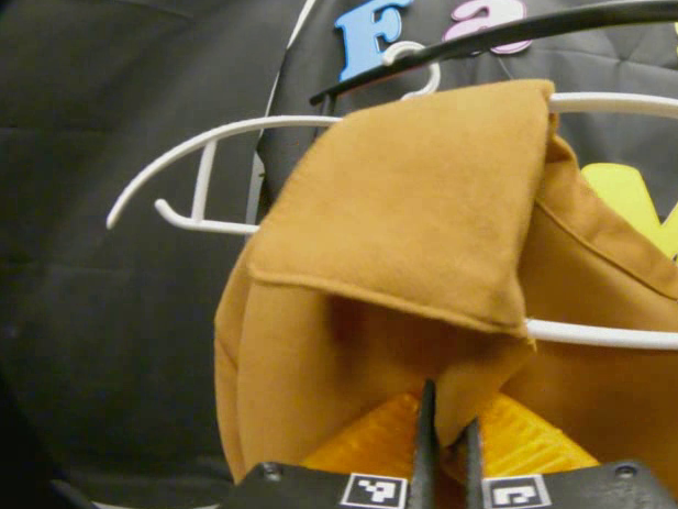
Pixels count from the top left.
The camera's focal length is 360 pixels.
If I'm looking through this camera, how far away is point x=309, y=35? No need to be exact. Approx. 0.83 m.
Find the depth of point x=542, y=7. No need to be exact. Approx. 0.50 m.
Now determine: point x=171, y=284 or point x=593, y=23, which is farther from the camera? Point x=171, y=284.
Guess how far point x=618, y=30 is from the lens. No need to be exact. Approx. 0.41 m.
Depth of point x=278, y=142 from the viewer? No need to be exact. Approx. 0.86 m.
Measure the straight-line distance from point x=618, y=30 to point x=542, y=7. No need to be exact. Approx. 0.18 m.
